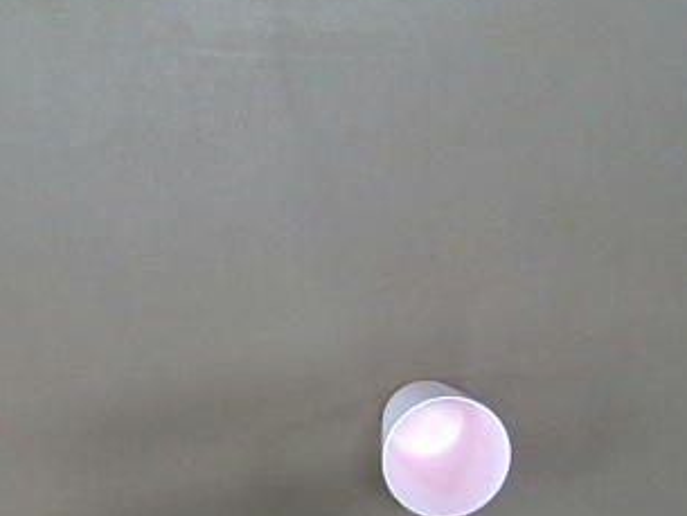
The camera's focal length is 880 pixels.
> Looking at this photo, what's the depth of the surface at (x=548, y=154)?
approx. 584 millimeters
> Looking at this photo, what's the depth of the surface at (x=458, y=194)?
approx. 582 millimeters
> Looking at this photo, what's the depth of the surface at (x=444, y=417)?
approx. 578 millimeters
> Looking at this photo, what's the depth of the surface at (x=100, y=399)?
approx. 571 millimeters
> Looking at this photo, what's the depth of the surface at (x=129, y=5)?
approx. 552 millimeters
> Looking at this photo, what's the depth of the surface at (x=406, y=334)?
approx. 587 millimeters
